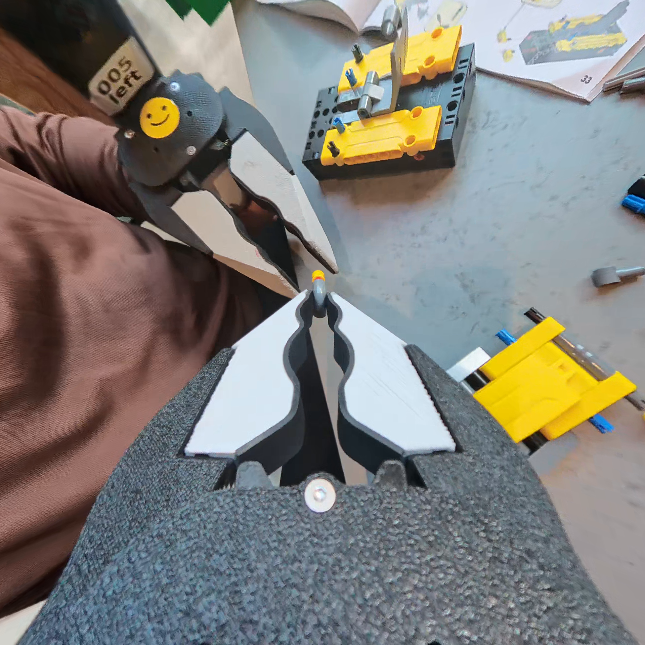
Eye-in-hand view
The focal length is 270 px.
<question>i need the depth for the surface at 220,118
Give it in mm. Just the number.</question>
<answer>164</answer>
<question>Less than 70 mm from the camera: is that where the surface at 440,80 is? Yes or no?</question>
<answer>No.</answer>
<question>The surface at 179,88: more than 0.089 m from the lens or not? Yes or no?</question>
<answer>Yes.</answer>
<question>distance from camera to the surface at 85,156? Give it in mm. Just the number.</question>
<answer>291</answer>
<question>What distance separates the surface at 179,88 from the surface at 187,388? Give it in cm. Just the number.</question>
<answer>19.2</answer>
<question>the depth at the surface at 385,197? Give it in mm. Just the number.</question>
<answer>191</answer>
